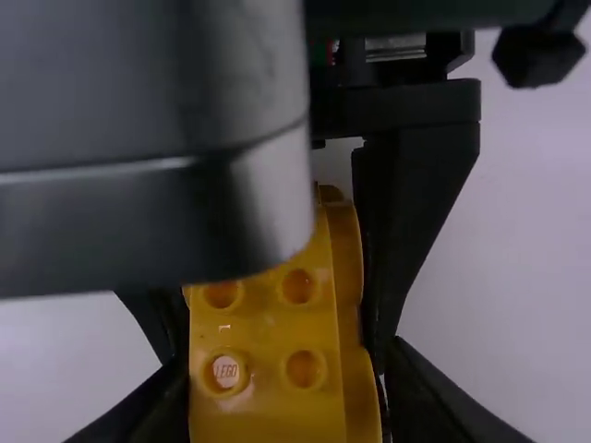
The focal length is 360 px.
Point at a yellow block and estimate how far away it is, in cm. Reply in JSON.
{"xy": [263, 323], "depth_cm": 8.6}
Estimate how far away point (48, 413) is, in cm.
12.7
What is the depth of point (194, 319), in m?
0.087
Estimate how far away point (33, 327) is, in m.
0.138
